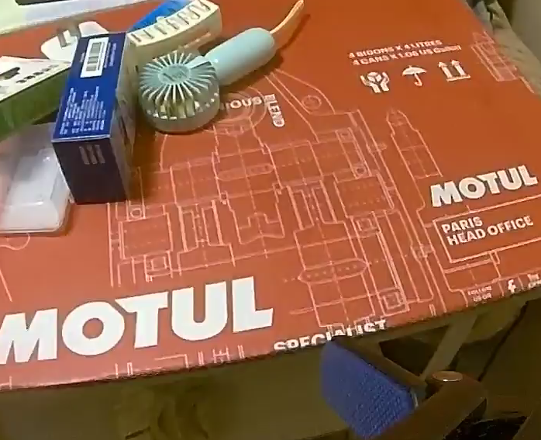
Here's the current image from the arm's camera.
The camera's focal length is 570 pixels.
### Next: the surface at (414, 142) or the surface at (304, 265), which is closer to the camera?
The surface at (304, 265).

### Distance, the surface at (70, 334) to the surface at (321, 287)?
About 15 cm.

### What's the distance from my viewpoint to the surface at (321, 287)?
About 35 cm.

### Could you estimate how far the surface at (154, 233) is from the camera?
About 38 cm.

### Would you say the surface at (79, 330) or the surface at (39, 431) is farther from the camera?
The surface at (39, 431).

### Find the depth of the surface at (70, 334).
About 33 cm.

### I'm wondering how far the surface at (304, 265) is from the surface at (39, 431).
About 49 cm.

